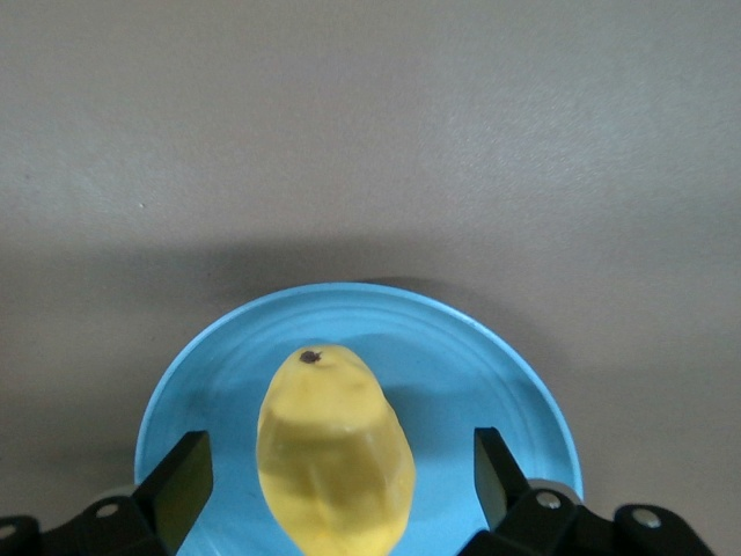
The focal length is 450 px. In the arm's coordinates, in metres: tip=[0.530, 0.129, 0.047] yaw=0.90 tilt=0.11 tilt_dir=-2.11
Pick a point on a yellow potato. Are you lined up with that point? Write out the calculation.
Yellow potato: at (336, 458)
Going straight down, the gripper lands at: (343, 442)
Gap right in the picture ~ -0.002 m
Gap up in the picture ~ -0.003 m
Picture right, in the arm's axes = (cos(yaw), sin(yaw)) = (cos(0.90), sin(0.90)) = (0.622, 0.783)
Picture up, in the arm's axes = (-sin(yaw), cos(yaw)) = (-0.783, 0.622)
Move = gap right * picture right + gap up * picture up = -0.002 * (0.622, 0.783) + (-0.003) * (-0.783, 0.622) = (0.001, -0.003) m
New position = tip + move = (0.530, 0.129) + (0.001, -0.003) = (0.531, 0.126) m
Length of the move = sqrt(0.001**2 + (-0.003)**2) = 0.003 m
Lined up (within 0.02 m)? 0.003 < 0.02, so yes
